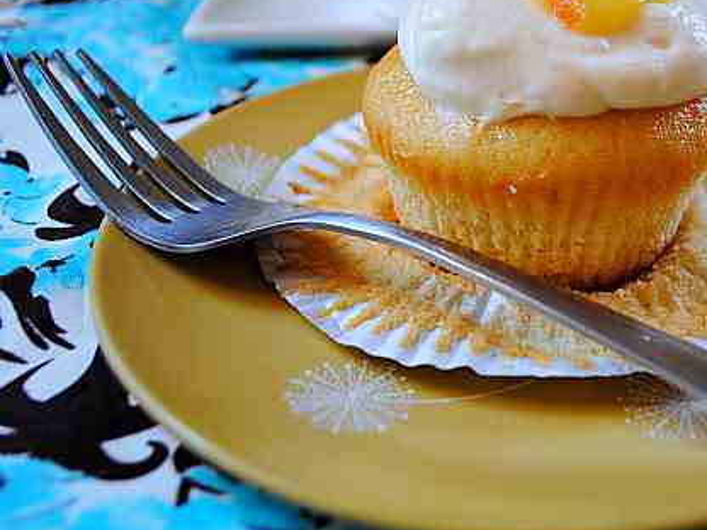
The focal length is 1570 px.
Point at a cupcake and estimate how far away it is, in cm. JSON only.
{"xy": [549, 107], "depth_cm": 29.6}
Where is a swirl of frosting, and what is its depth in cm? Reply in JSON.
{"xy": [556, 36], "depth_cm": 29.5}
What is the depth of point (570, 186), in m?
0.300
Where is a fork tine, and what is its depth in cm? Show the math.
Pixel: (104, 146)
Endpoints: (31, 55), (165, 219)
Size in pixels = √((165 − 31)² + (219 − 55)²) = 212 px
True size ≈ 4.4 cm
Depth = focal length × true size / size in pixels = 1570 × 4.4 / 212 = 32.6 cm
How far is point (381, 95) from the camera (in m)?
0.322
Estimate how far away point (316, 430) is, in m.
0.262
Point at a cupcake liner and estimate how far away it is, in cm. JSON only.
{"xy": [498, 335], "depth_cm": 28.7}
